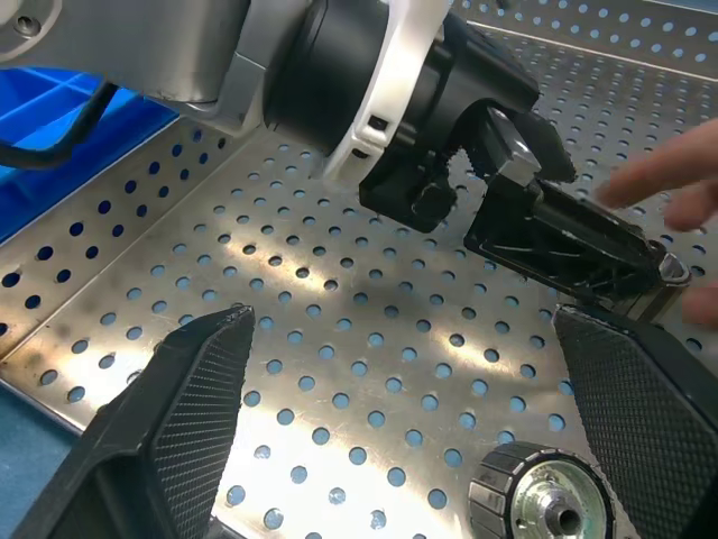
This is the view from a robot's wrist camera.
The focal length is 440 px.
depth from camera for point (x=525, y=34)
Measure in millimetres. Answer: 374 mm
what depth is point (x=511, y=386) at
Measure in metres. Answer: 0.183 m
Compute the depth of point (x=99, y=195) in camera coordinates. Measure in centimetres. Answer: 19.6 cm
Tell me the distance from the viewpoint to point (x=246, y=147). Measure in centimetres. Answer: 27.2 cm
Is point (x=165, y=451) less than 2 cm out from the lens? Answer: nope
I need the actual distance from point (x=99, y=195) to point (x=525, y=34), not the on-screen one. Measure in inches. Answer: 14.1 in
